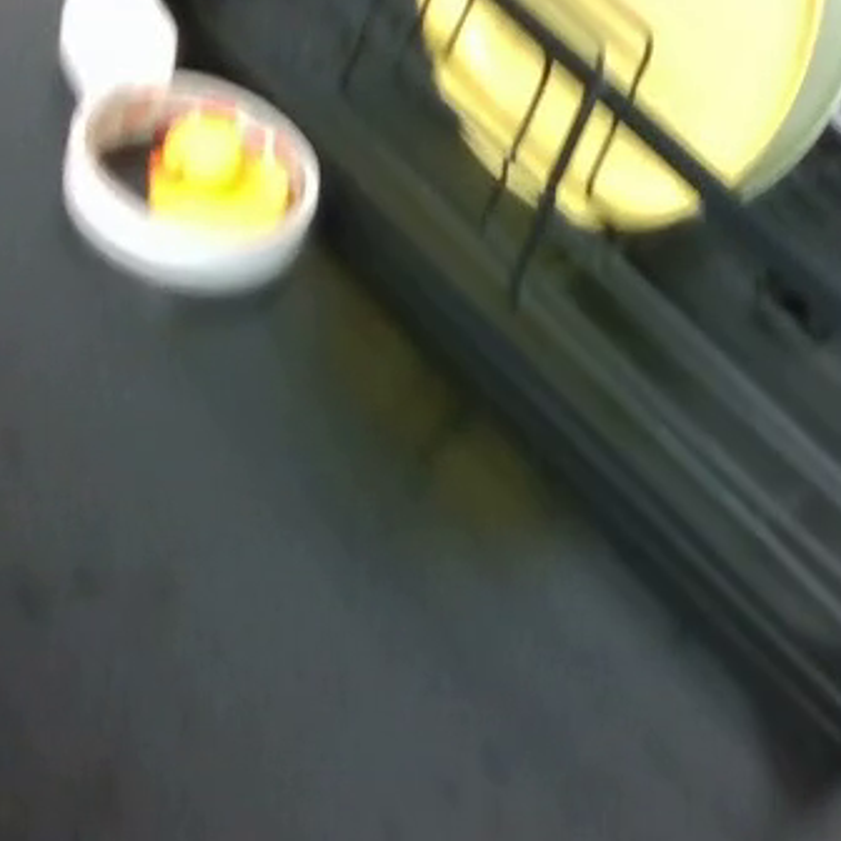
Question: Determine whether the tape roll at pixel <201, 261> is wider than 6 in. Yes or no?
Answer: no

